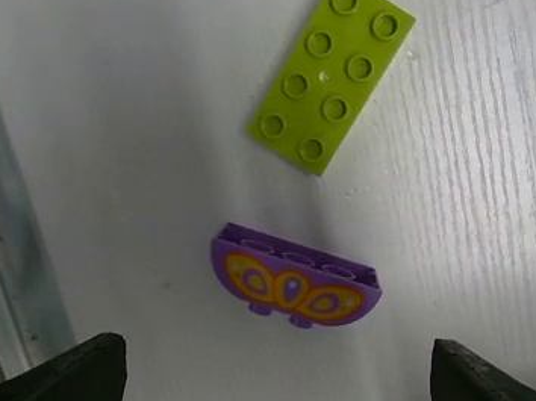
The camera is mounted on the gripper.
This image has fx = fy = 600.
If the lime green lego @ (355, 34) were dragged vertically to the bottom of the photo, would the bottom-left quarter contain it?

No

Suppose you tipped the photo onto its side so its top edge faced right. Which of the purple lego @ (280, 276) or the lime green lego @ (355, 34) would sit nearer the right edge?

The lime green lego

